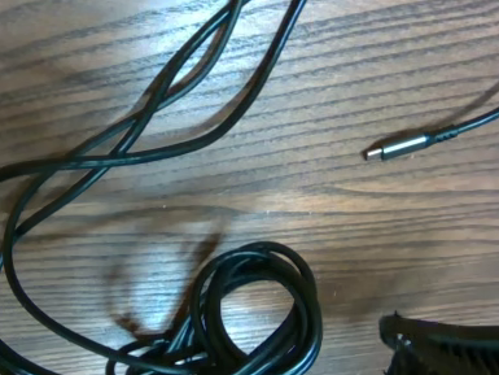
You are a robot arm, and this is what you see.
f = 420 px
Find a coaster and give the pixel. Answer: I don't see a coaster.
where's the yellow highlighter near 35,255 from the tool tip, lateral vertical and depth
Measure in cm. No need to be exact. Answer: I can't answer that: there isn't a yellow highlighter in the photo.
